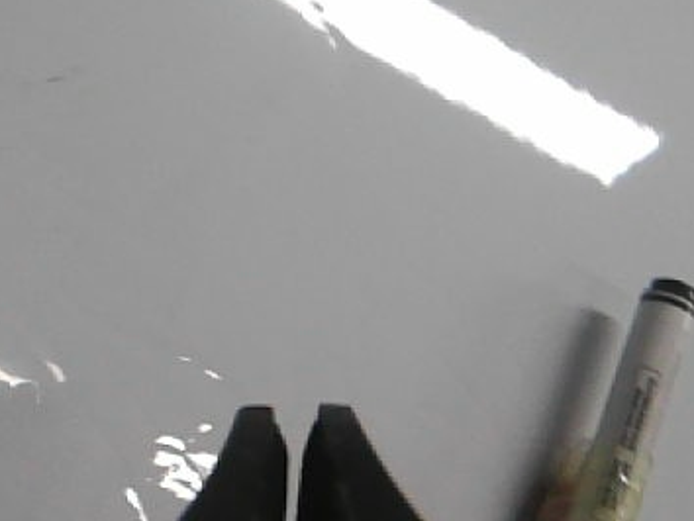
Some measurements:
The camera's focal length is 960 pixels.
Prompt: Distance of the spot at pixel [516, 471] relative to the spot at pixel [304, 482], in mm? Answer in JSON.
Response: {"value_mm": 176}

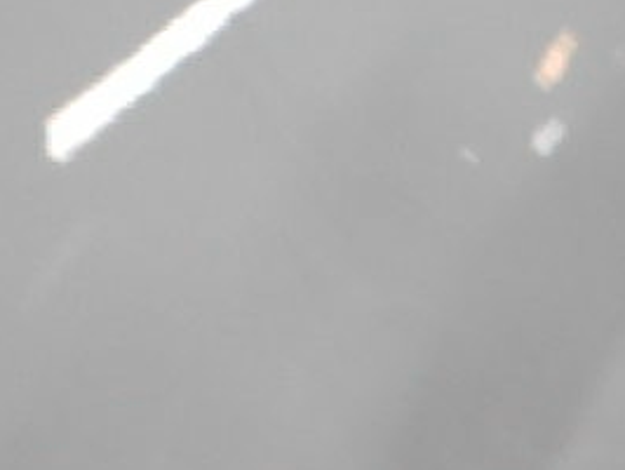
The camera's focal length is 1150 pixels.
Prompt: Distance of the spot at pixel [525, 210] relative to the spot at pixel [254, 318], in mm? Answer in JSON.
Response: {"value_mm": 117}

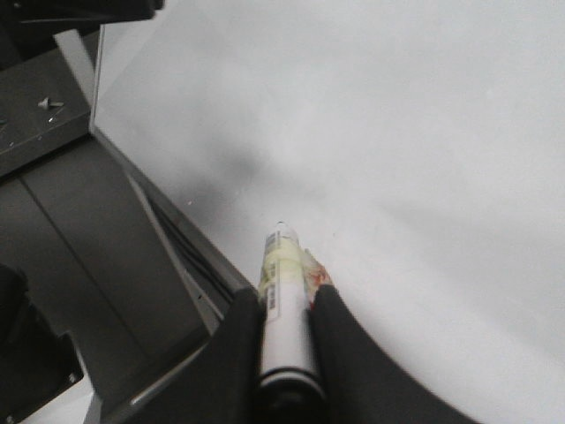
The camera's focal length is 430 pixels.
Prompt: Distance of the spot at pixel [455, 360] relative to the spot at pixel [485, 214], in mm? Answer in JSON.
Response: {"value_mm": 86}

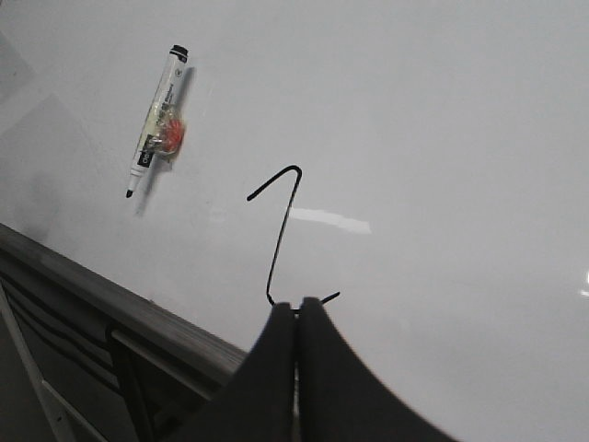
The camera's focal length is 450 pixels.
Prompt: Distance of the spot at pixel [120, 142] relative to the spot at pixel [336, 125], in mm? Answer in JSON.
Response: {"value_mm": 265}

